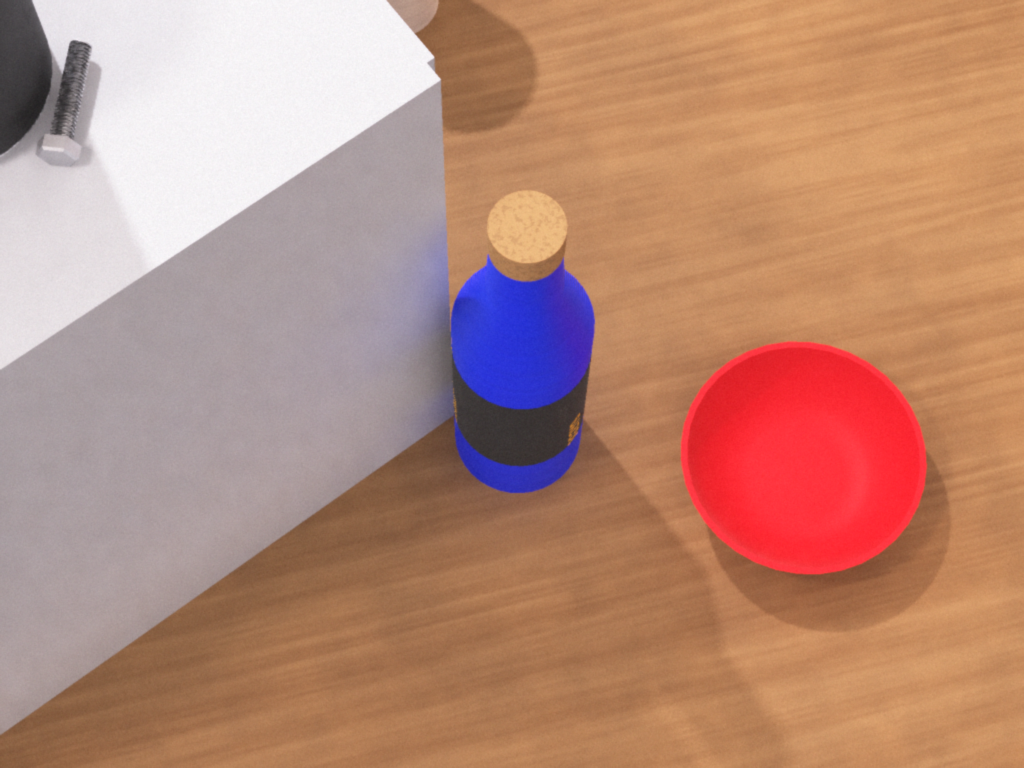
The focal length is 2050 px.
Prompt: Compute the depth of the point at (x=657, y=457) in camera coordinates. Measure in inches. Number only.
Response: 38.6

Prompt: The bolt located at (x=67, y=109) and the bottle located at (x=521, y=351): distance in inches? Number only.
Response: 9.1

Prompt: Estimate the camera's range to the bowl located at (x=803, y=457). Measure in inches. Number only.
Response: 38.4

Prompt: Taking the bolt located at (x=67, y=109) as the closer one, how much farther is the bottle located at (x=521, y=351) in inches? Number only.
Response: 6.3

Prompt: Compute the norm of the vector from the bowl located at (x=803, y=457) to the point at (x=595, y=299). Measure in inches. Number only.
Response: 5.0

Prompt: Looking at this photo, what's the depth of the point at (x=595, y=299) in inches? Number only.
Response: 39.7

